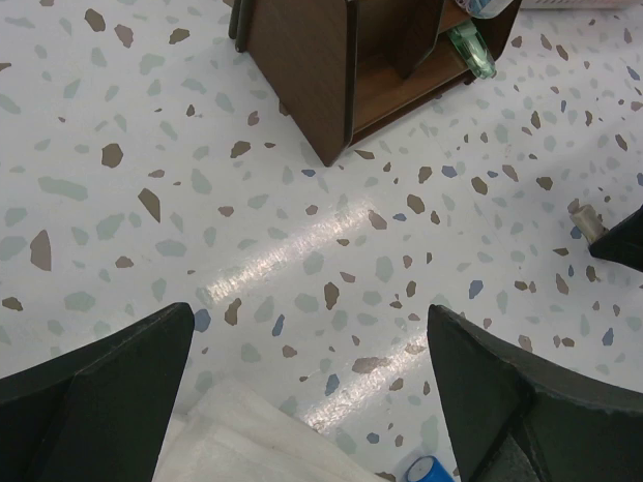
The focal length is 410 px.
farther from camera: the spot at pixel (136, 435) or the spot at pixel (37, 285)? That's the spot at pixel (37, 285).
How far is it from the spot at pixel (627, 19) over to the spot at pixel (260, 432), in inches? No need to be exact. Roughly 24 inches.
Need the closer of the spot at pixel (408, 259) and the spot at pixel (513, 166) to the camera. I'd say the spot at pixel (408, 259).
